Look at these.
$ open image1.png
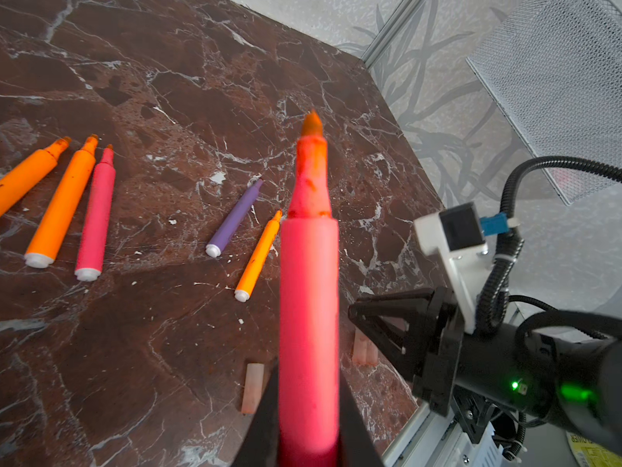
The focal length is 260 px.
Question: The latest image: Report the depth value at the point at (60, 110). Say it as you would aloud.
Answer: Twenty-four centimetres

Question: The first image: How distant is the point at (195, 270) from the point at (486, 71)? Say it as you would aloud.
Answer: Seventy centimetres

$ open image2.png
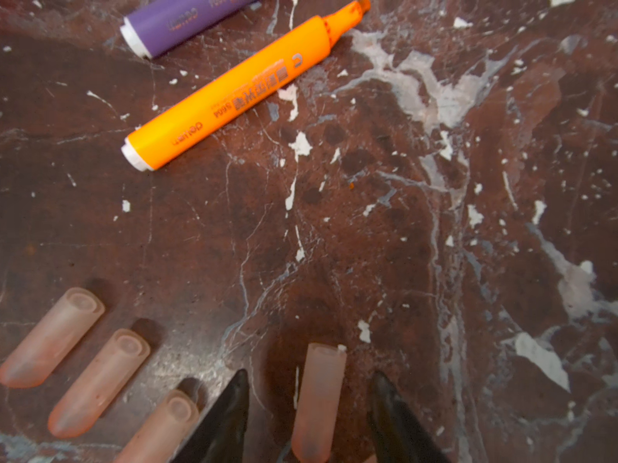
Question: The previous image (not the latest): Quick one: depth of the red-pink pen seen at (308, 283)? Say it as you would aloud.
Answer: Six centimetres

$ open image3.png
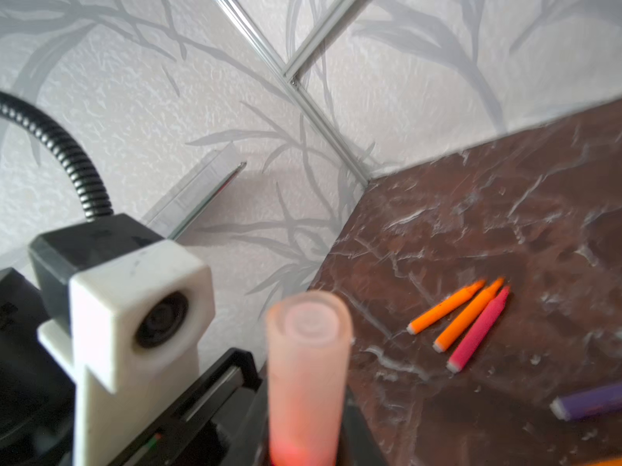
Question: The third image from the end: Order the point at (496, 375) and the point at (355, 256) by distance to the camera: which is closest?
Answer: The point at (496, 375)

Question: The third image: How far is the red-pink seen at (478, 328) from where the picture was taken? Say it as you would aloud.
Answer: Thirty-three centimetres

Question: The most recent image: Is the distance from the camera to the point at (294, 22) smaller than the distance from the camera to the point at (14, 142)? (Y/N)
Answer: N

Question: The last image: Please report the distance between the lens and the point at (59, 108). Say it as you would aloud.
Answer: Fifty centimetres

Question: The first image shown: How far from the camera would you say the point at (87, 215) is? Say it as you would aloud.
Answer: Twenty-one centimetres

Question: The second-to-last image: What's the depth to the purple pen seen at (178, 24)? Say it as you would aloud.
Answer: Twelve centimetres

